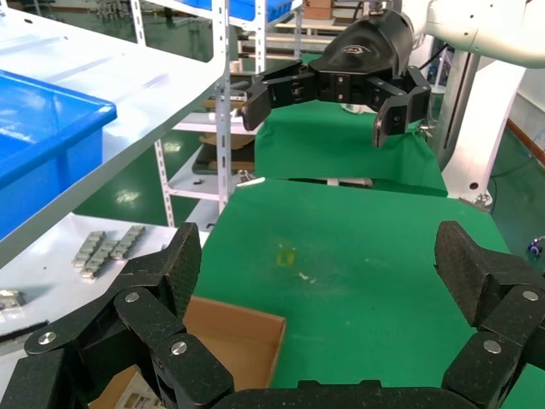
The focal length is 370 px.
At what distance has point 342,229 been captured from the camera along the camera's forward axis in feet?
2.550

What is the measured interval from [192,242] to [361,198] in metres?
0.776

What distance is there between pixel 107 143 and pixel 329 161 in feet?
3.544

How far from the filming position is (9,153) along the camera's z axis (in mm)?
399

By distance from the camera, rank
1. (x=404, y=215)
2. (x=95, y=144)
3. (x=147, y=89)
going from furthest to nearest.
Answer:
(x=404, y=215) → (x=147, y=89) → (x=95, y=144)

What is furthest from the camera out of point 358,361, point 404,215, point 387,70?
point 404,215

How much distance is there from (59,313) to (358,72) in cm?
70.2

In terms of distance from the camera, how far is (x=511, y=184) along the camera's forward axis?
2.666 meters

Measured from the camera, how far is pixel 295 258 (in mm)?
703

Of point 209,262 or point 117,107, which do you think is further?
point 209,262

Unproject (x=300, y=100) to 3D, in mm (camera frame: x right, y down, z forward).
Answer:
(26, -95, 341)

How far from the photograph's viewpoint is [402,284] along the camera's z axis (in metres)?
0.646

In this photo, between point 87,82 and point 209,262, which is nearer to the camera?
point 87,82

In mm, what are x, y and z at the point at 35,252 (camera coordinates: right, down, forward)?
(-540, 110, 866)

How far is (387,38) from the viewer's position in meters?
0.328

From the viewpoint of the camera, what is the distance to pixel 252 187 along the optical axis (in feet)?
3.008

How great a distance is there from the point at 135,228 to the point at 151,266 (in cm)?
85.0

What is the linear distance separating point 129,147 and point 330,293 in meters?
0.395

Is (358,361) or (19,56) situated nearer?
(358,361)

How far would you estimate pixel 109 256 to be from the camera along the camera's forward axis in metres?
0.841

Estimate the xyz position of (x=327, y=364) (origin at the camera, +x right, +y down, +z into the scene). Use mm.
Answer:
(78, 226, 517)

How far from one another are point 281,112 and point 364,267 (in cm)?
89.9

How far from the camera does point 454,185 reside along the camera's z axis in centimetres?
191.6
